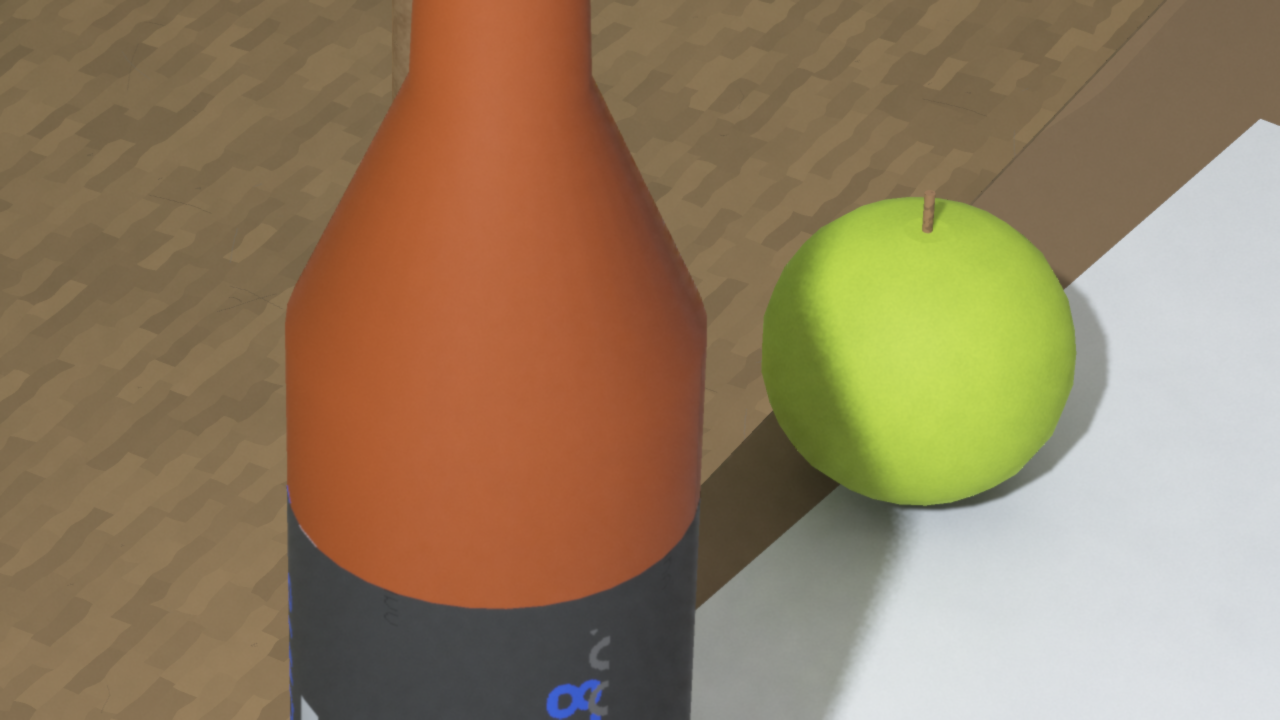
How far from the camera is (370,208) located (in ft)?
2.855

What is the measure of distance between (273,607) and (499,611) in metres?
1.323

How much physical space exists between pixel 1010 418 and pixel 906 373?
28mm

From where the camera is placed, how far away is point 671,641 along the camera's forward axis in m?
0.917

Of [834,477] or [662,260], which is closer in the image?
[662,260]

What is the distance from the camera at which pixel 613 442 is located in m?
0.874

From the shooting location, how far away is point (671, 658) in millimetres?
919

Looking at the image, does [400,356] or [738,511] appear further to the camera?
[738,511]

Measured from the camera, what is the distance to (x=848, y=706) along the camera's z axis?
3.624ft

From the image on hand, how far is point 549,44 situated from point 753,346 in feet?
5.019

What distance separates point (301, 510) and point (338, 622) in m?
0.021

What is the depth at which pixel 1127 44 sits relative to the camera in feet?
4.394

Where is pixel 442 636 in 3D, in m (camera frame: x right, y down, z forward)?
(-0.035, 0.049, 0.892)

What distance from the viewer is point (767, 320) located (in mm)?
1153

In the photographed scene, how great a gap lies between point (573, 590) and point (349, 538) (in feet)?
0.135

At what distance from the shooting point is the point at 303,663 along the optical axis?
92.2 cm

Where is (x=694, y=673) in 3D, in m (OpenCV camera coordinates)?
(0.012, 0.070, 1.112)

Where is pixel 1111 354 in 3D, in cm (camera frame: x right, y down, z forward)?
(11.5, -0.1, 121.8)

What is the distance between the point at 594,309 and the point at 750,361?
1500 millimetres

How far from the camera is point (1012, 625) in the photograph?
1.130m
